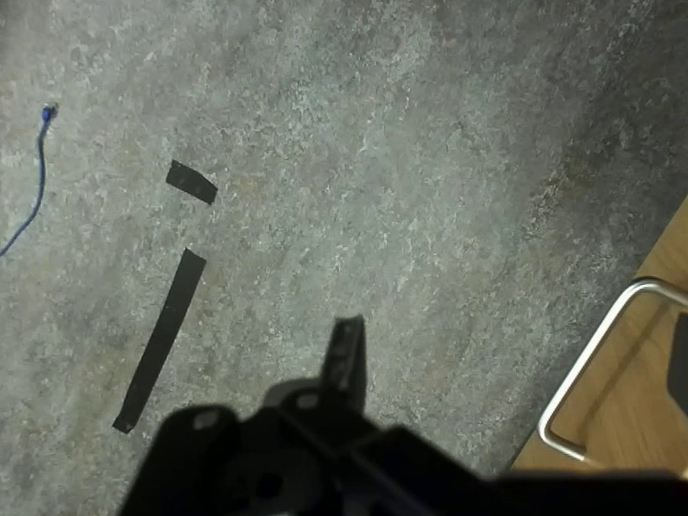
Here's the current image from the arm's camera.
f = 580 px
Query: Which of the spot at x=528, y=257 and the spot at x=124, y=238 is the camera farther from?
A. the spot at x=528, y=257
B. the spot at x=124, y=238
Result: B.
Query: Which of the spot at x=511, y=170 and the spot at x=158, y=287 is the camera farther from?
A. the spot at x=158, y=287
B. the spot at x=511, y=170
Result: A.
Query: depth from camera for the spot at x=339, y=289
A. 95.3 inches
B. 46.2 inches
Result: B.
